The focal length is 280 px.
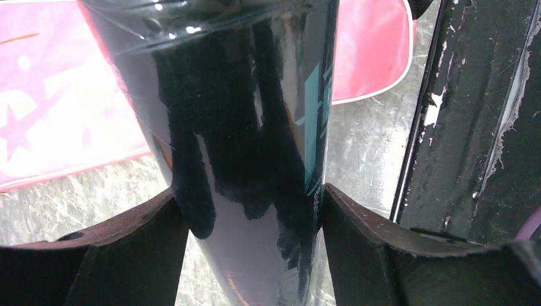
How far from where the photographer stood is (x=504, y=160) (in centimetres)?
24.7

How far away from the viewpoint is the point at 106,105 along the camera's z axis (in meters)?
0.301

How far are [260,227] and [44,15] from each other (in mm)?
361

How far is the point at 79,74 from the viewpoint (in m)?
0.303

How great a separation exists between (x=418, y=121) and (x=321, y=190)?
7.35 inches

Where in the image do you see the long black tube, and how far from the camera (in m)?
(242,127), 0.079 m

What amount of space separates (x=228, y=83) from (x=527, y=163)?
0.977 ft

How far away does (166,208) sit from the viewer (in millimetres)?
108

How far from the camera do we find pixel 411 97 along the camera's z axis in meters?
0.258

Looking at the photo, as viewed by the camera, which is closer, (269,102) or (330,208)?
(269,102)

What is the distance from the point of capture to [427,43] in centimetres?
24.9

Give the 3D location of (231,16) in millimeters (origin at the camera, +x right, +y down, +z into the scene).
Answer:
(-8, -30, 60)

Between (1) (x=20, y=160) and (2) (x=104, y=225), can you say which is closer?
(2) (x=104, y=225)

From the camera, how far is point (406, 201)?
272 millimetres

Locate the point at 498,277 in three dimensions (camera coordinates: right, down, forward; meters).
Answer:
(0.033, 0.018, 0.039)

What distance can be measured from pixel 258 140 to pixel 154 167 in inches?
10.79

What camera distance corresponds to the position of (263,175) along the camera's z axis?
91 mm

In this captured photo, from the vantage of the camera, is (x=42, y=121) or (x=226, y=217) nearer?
(x=226, y=217)
